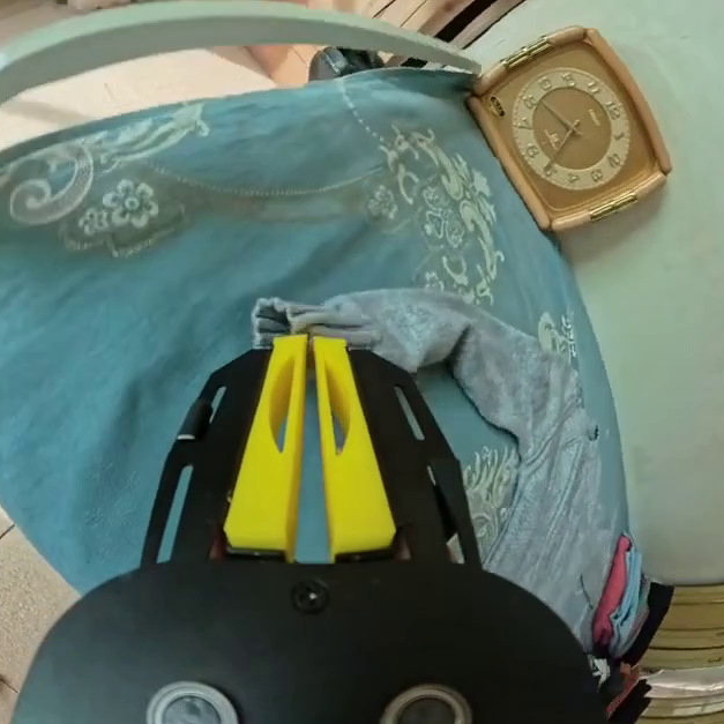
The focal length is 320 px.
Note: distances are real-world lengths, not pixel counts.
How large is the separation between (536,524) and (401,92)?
1.072 m

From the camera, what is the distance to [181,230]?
305 millimetres

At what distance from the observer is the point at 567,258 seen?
1112 mm

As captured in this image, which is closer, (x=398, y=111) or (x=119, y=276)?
(x=119, y=276)

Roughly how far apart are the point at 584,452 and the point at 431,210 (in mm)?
893

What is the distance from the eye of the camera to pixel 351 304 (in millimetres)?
417

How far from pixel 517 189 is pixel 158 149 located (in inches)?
40.88

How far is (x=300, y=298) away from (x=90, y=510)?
33.3cm

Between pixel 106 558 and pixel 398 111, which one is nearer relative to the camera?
pixel 106 558

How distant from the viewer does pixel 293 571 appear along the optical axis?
0.051m

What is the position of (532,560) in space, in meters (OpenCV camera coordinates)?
(0.438, 0.482, 0.665)

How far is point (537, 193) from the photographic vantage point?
928 millimetres

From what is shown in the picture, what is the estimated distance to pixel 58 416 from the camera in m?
0.208

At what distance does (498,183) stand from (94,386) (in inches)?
41.61

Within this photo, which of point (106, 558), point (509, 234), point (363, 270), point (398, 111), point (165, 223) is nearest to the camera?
point (106, 558)

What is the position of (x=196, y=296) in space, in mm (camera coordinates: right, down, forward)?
(-174, -70, 309)

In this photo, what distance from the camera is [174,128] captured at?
30.5 centimetres

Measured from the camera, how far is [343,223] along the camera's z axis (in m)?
0.450

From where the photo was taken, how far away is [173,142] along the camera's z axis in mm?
301

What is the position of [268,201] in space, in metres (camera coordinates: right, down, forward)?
(-0.117, -0.210, 0.378)

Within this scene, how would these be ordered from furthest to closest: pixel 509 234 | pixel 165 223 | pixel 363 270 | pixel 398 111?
pixel 509 234 > pixel 398 111 > pixel 363 270 > pixel 165 223

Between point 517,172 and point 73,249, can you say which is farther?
point 517,172

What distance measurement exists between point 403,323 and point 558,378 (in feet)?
2.045
